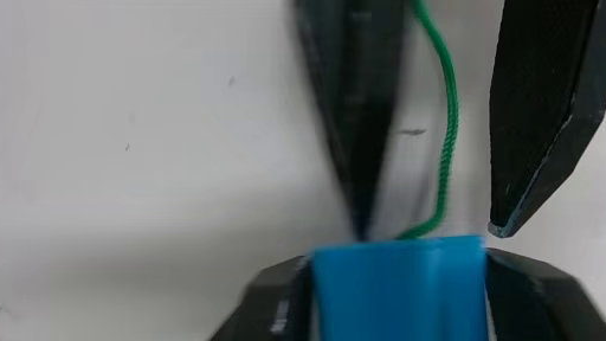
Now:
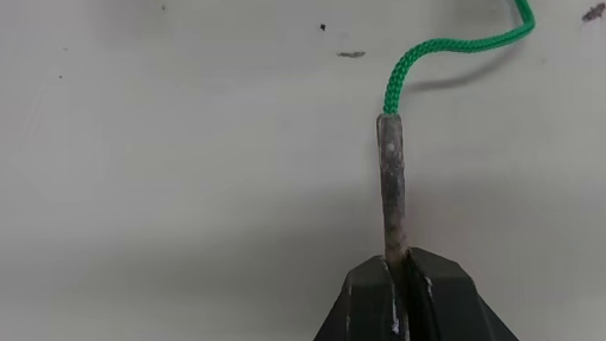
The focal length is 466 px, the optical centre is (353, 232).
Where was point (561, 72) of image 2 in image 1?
[601, 153]
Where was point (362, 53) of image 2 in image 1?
[423, 131]
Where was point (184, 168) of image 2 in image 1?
[252, 240]
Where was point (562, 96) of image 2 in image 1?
[602, 175]
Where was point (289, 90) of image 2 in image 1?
hidden
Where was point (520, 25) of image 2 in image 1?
hidden
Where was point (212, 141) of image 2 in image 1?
[280, 213]
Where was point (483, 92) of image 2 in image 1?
hidden
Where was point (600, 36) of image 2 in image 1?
out of view
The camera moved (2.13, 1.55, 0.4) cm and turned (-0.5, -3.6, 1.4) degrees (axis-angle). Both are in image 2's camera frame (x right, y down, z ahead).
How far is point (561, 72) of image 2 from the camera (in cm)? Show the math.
Same point in image 1: (601, 153)
Lens distortion: small
Without the rotation = (601, 153) rotated by (0.5, 3.6, -1.4) degrees = (638, 139)
Shift in x = 638 - 561 = 77 px
Pixels from centre = 638 - 353 = 285 px
Depth = (focal length × move right - pixels from centre × move ahead) / shift = (466 × 2.13 - 285 × 0.4) / 77 = (992.58 - 114) / 77 = 878.58 / 77 = 11.4 cm
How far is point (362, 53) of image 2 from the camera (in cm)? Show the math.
Same point in image 1: (423, 131)
Lens distortion: small
Without the rotation = (423, 131) rotated by (0.5, 3.6, -1.4) degrees = (451, 123)
Shift in x = 451 - 362 = 89 px
Pixels from centre = 451 - 353 = 98 px
Depth = (focal length × move right - pixels from centre × move ahead) / shift = (466 × 2.13 - 98 × 0.4) / 89 = (992.58 - 39.2) / 89 = 953.38 / 89 = 10.7 cm
